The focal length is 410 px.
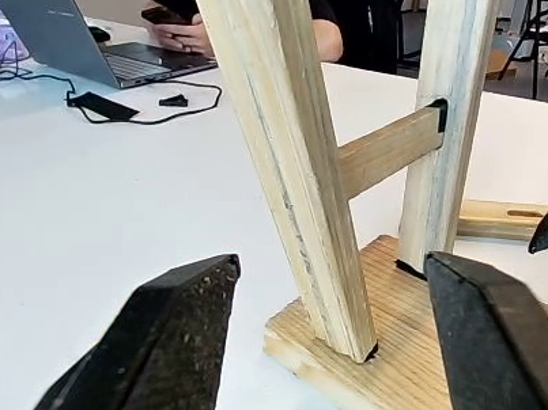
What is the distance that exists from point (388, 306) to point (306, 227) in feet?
0.39

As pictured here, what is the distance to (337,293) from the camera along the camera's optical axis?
19.3cm

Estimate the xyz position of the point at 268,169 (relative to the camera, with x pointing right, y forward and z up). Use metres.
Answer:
(-0.002, 0.170, 0.014)

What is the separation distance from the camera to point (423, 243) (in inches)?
10.33

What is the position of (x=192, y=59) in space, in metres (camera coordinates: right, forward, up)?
(-0.160, 0.878, 0.291)

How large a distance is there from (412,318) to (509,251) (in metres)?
0.15

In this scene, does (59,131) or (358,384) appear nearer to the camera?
(358,384)

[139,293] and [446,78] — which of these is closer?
[139,293]

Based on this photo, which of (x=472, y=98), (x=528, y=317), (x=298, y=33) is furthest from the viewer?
(x=472, y=98)

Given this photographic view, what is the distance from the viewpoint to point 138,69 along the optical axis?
799 mm

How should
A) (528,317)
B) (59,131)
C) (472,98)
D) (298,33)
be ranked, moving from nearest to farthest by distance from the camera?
1. (528,317)
2. (298,33)
3. (472,98)
4. (59,131)

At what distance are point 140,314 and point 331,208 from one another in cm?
11.0

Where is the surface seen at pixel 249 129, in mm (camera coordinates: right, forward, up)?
(-9, 162, 29)

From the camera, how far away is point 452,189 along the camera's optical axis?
0.765 ft

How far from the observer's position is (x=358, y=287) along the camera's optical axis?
0.20 meters

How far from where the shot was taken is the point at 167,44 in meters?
0.94

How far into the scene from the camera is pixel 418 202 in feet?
0.82

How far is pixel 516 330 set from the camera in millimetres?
59

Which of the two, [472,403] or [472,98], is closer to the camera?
[472,403]

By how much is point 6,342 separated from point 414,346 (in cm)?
26.0

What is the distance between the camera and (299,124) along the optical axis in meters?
0.14

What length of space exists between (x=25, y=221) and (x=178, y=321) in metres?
0.39

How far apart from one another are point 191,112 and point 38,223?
12.00 inches
